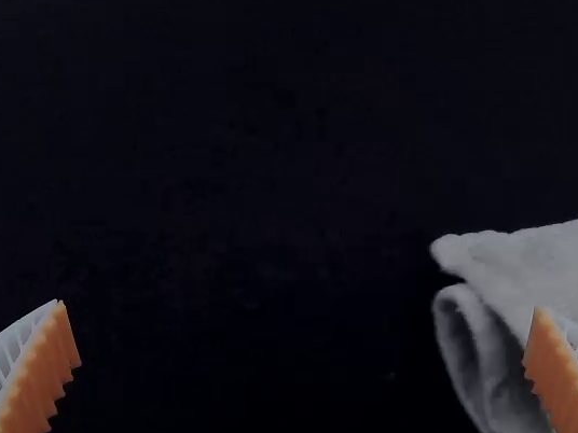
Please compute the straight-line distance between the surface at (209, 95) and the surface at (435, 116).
approx. 105 millimeters
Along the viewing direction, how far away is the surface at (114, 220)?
approx. 227 millimeters
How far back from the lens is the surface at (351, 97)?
approx. 271 millimeters
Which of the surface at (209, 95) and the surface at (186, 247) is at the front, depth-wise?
the surface at (186, 247)
